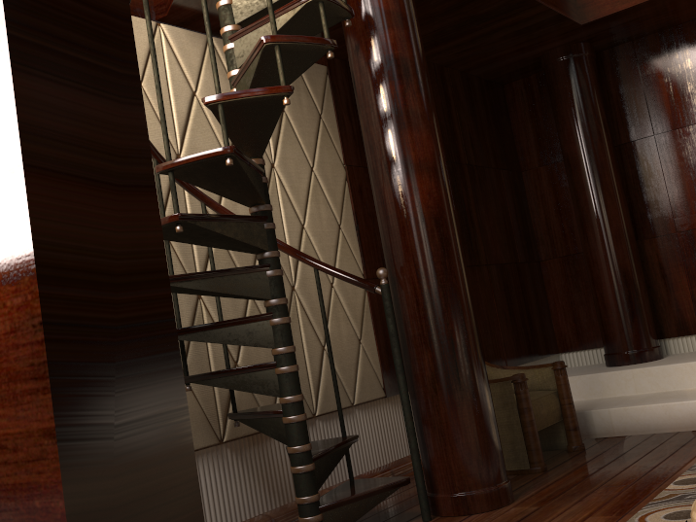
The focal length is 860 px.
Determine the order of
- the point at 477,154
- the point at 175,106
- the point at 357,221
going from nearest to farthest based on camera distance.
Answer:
1. the point at 175,106
2. the point at 357,221
3. the point at 477,154

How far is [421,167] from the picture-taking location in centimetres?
330

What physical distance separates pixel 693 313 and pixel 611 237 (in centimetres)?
68

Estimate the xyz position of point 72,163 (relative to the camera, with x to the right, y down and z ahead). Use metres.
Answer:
(-0.51, -0.18, 1.59)

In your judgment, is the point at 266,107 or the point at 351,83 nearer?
the point at 266,107

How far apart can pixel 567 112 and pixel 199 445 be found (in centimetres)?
308

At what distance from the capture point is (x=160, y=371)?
167 centimetres

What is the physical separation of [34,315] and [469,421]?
80.6 inches

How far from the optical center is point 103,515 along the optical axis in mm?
1507

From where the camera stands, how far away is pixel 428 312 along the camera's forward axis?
3249mm

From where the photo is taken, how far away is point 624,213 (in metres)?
5.10

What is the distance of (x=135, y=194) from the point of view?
5.58 ft

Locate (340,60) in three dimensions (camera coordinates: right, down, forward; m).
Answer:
(-0.04, -1.10, 4.68)

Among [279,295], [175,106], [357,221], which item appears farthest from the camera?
[357,221]

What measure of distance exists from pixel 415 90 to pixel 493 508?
1.59 meters

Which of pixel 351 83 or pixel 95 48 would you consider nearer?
pixel 95 48

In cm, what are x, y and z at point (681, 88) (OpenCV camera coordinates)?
(200, -103, 515)

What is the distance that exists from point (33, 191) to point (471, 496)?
2.17 m

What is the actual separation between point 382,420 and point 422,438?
3.62 feet

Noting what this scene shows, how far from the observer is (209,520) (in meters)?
3.33

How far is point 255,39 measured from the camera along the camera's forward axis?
9.81 feet

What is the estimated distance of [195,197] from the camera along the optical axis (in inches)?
133

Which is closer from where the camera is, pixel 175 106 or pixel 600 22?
pixel 175 106
